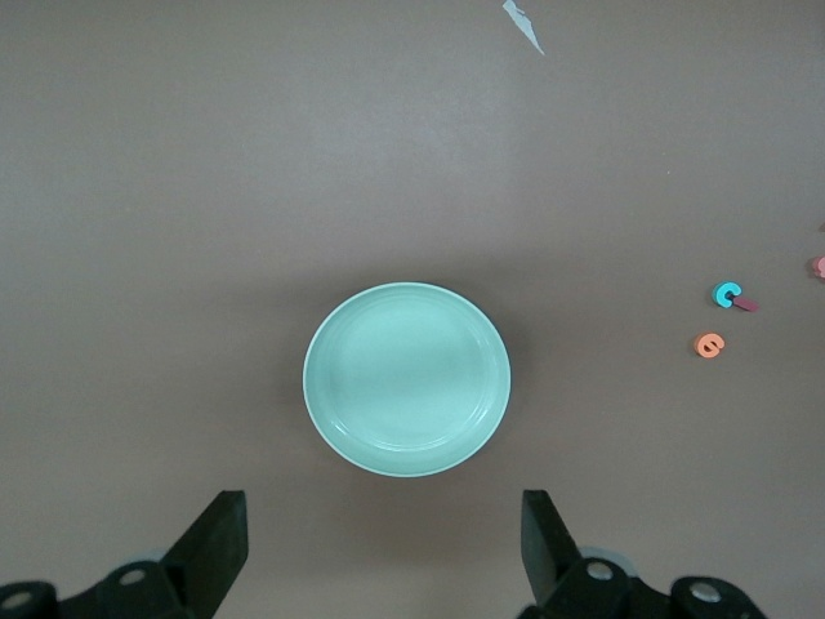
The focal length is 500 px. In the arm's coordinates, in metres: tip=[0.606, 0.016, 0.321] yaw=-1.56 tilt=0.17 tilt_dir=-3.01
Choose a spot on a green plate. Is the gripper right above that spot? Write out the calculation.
Green plate: pixel (407, 366)
Spot straight below the gripper: (398, 294)
Gap right in the image: about 0.007 m
Gap up in the image: about -0.073 m
Image right, in the arm's axes = (cos(yaw), sin(yaw)) = (cos(-1.56), sin(-1.56)) = (0.011, -1.000)
Image up, in the arm's axes = (-sin(yaw), cos(yaw)) = (1.000, 0.011)
Move = gap right * image right + gap up * image up = 0.007 * (0.011, -1.000) + (-0.073) * (1.000, 0.011) = (-0.073, -0.008) m
Goal = tip + move = (0.606, 0.016) + (-0.073, -0.008) = (0.533, 0.008) m
Distance to move = sqrt((-0.073)^2 + (-0.008)^2) = 0.073 m
Lined up (within 0.02 m)? 0.073 >= 0.02, so no
